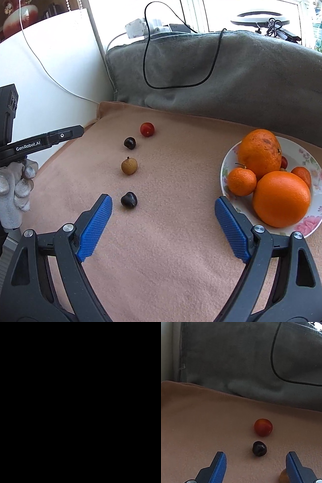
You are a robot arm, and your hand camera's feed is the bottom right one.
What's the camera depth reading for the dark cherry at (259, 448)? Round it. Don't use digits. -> twenty-three centimetres
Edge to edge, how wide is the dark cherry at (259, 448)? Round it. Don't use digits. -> two centimetres
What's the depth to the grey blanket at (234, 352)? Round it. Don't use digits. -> twenty-seven centimetres
